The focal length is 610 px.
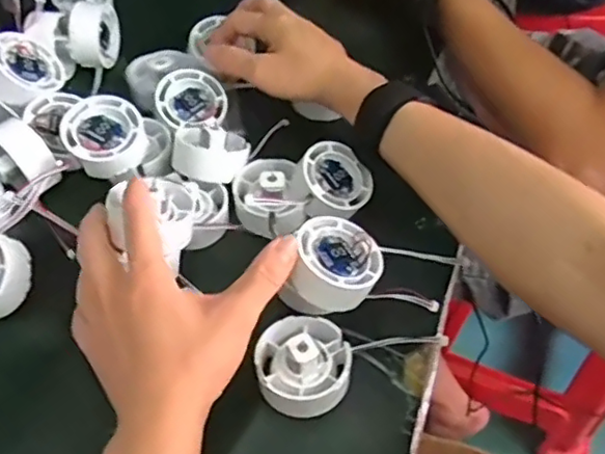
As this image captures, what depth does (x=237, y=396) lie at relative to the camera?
14.12 inches

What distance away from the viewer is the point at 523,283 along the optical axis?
0.340 metres

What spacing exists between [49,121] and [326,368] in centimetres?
27.8

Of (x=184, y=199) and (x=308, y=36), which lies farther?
(x=308, y=36)

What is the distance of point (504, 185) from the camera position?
359 mm

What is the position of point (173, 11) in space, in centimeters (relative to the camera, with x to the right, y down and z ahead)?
(-12.8, -21.4, 61.6)

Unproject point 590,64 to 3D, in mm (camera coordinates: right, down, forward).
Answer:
(382, -214, 800)

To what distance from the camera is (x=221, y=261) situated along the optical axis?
1.470 ft

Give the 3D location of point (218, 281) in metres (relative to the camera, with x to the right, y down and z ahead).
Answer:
(-0.061, 0.039, 0.451)

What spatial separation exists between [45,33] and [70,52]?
0.089 feet

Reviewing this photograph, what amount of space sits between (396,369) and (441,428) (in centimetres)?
64.9

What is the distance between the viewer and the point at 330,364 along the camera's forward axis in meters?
0.359

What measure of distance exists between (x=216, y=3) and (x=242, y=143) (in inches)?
9.07

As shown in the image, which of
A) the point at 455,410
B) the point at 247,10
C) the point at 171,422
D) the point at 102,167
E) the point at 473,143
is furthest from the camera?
the point at 455,410

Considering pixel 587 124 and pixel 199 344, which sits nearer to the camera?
pixel 199 344

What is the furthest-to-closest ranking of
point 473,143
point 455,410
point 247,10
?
point 455,410, point 247,10, point 473,143

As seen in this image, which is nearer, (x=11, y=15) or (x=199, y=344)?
(x=199, y=344)

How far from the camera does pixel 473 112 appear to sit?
1.668 ft

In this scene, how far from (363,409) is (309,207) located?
0.143 meters

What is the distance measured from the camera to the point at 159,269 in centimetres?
33.6

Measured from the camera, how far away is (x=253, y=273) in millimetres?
333

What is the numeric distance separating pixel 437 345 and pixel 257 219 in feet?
0.500

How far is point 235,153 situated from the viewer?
0.450m
